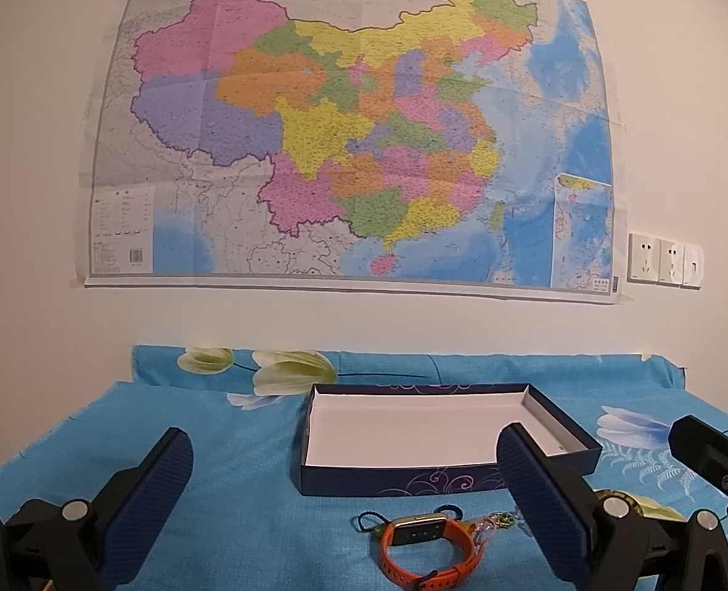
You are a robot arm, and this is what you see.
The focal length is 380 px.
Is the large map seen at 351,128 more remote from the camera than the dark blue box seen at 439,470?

Yep

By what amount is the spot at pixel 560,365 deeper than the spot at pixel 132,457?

26.6cm

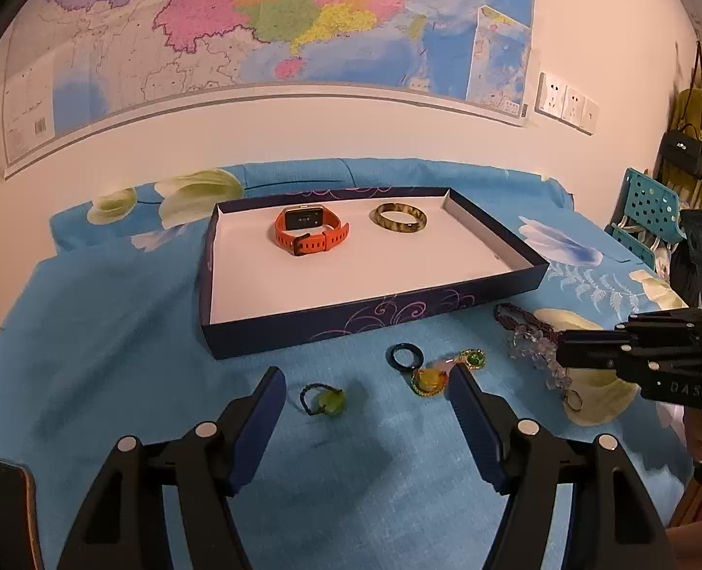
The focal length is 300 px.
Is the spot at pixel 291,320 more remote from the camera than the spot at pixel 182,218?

Nope

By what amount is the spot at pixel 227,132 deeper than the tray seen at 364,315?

13.5cm

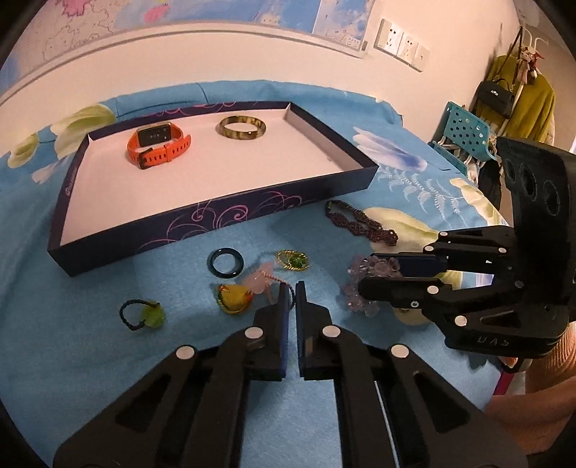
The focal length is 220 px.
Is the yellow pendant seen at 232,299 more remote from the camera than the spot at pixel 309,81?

Nope

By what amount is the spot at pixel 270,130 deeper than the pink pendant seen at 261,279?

14.3cm

